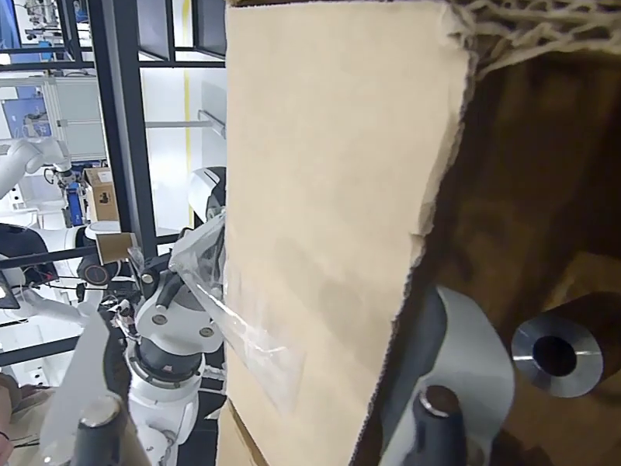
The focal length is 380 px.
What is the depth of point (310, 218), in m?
0.12
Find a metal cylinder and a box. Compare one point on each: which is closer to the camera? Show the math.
Metal cylinder: pixel (570, 348), depth ≈ 16.0 cm
Box: pixel (546, 137), depth ≈ 18.3 cm
Comparison: 16.0 < 18.3
Closer to the camera: metal cylinder
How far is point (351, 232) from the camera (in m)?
0.11
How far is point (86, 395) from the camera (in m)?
0.09
